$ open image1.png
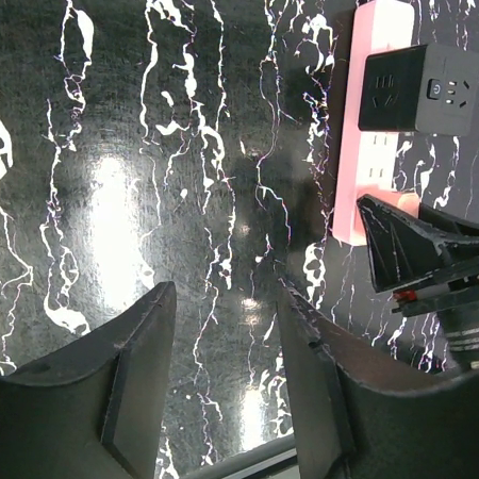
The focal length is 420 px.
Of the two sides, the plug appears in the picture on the right.
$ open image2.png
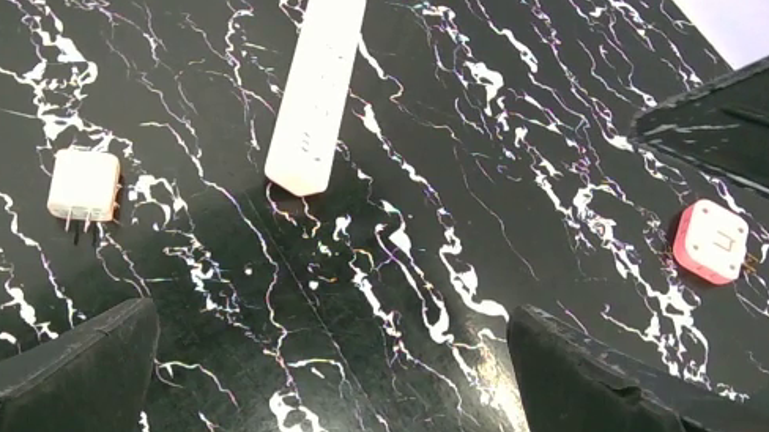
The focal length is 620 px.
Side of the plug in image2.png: left.
